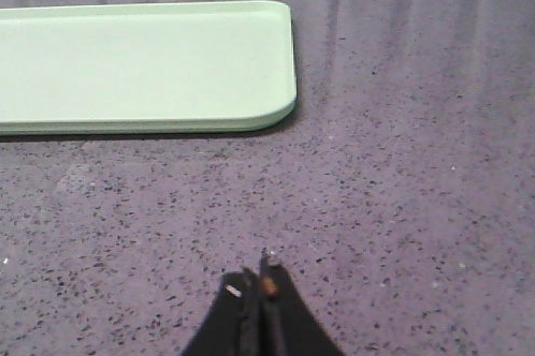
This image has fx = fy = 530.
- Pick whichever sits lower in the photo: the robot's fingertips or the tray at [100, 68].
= the robot's fingertips
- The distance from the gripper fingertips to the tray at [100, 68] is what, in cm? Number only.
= 34.3
